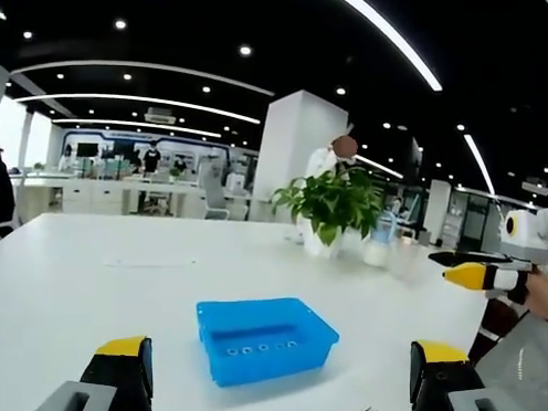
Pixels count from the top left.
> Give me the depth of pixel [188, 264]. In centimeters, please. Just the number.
55.3
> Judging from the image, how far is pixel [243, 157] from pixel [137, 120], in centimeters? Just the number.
276.7
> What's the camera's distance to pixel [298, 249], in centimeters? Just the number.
87.6
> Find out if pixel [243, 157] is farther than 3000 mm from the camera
Yes
